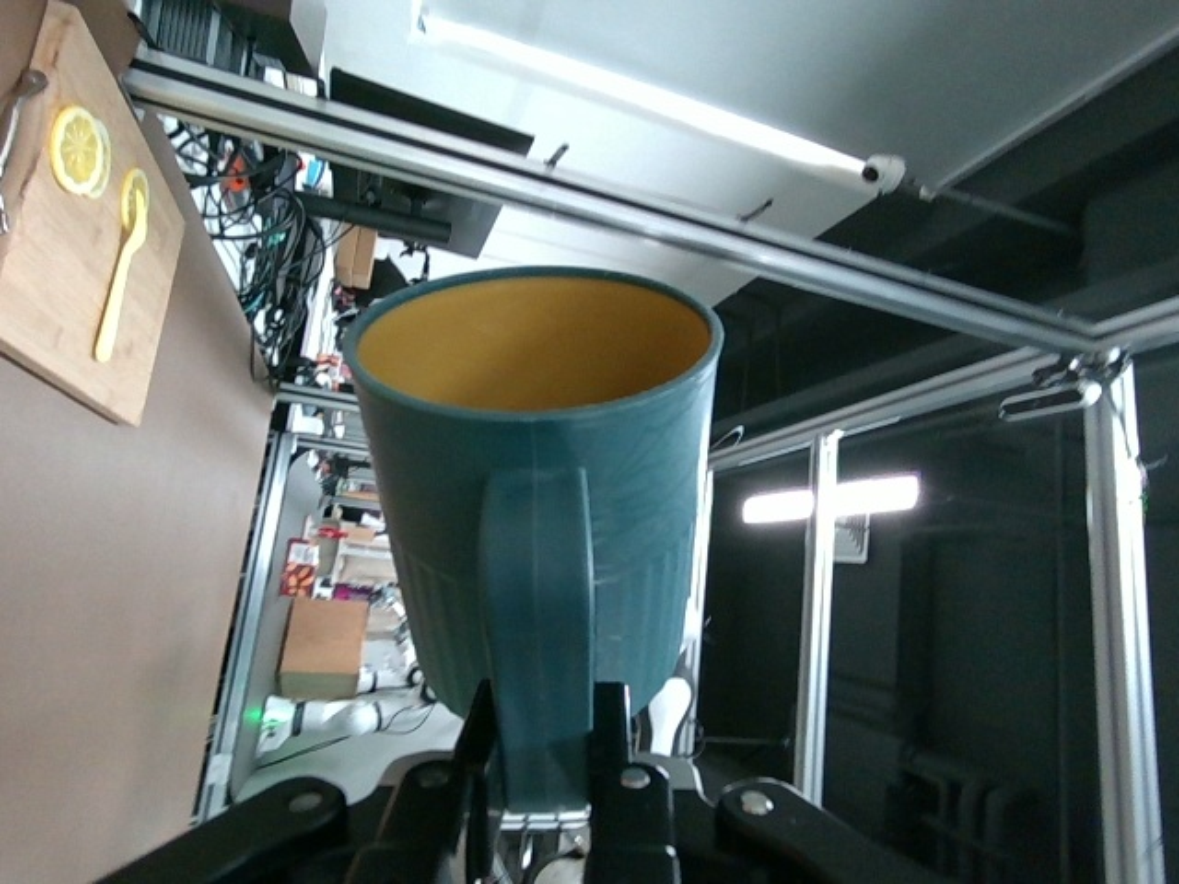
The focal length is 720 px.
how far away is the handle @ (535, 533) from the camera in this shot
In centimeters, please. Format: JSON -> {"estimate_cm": 10.9}
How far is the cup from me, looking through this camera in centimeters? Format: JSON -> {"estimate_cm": 19.0}
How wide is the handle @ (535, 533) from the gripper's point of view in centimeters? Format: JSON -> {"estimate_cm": 1.6}
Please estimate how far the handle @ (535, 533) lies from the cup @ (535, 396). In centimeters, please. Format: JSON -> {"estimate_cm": 8.5}
